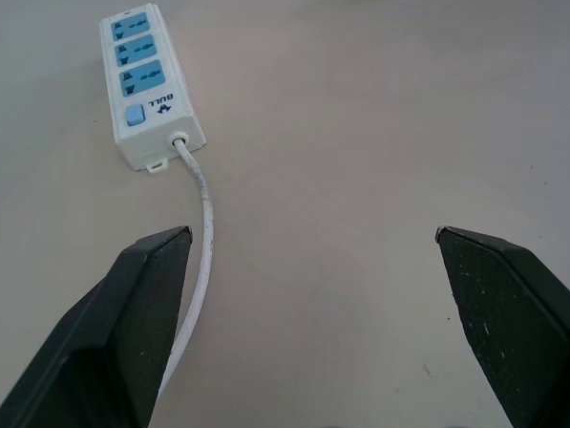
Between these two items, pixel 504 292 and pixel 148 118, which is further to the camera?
pixel 148 118

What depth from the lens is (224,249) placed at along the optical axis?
0.23 metres

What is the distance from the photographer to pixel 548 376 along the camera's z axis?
63mm

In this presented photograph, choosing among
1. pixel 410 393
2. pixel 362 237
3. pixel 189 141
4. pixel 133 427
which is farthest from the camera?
pixel 189 141

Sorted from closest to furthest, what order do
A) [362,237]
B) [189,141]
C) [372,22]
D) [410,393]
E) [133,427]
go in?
[133,427], [410,393], [362,237], [189,141], [372,22]

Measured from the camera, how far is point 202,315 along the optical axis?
205mm

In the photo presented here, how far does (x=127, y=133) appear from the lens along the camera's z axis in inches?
9.65

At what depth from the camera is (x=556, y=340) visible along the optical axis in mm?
61

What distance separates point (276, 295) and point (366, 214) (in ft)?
0.24

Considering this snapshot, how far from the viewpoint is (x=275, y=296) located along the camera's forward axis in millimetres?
208

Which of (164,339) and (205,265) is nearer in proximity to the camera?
(164,339)

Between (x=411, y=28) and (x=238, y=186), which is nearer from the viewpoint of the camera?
(x=238, y=186)

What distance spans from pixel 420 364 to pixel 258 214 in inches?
4.89

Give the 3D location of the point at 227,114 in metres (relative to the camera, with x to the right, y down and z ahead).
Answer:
(-0.044, -0.077, 0.288)

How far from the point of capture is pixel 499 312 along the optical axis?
0.248 feet

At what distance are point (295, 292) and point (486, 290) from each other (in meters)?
0.14

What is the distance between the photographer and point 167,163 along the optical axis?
269 mm

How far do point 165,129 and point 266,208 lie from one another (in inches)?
3.42

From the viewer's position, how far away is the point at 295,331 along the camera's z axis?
195 millimetres

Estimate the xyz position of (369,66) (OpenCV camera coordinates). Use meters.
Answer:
(0.066, -0.116, 0.295)

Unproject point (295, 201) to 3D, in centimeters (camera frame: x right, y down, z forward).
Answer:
(0.7, -0.8, 24.0)

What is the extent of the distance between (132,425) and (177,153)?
22.4 cm

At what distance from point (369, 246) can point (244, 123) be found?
0.13 meters
